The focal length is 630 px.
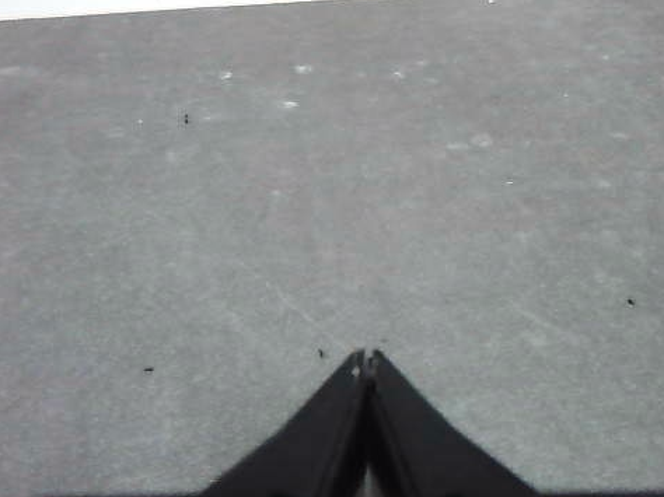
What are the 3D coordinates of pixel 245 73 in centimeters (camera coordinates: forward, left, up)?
(53.8, 7.2, 14.7)

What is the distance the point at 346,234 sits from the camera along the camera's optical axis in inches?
13.57

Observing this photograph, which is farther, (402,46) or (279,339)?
(402,46)

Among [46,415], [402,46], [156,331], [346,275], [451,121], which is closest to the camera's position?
[46,415]

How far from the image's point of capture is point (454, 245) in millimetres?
332

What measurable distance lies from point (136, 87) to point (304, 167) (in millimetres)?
197

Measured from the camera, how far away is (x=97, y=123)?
1.539 feet

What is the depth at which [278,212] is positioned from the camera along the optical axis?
366mm

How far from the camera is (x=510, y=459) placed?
0.23m

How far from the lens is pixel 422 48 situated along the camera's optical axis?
0.57 meters

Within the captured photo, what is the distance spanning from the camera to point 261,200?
37.6 cm

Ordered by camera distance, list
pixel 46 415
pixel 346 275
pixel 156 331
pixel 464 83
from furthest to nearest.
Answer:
pixel 464 83 > pixel 346 275 > pixel 156 331 > pixel 46 415

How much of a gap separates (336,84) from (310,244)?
0.710 ft

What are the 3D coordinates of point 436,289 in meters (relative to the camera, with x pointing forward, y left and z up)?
(0.305, -0.050, -0.020)

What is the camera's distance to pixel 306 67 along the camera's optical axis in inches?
21.34

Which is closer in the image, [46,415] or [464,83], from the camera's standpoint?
[46,415]

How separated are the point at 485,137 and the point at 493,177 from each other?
0.05 m

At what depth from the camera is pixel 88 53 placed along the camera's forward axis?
1.918 ft

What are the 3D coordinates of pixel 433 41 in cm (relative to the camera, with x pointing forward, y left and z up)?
(58.6, -9.4, 19.3)

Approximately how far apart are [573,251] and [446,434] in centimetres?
25.6

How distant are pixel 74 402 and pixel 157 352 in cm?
3.7

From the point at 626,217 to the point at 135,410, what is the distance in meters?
0.27

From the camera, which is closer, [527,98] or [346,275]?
[346,275]
